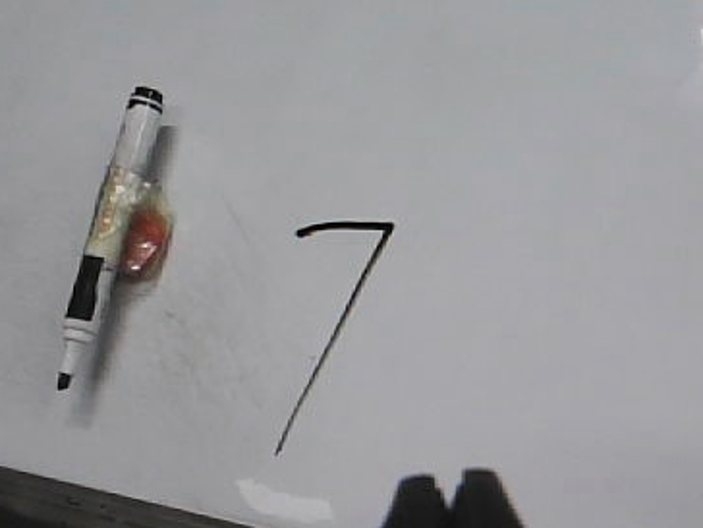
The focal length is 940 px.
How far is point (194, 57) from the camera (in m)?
0.45
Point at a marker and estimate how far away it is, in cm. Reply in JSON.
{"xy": [141, 118], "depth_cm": 42.1}
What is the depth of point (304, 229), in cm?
39.9
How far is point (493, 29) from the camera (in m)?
0.39
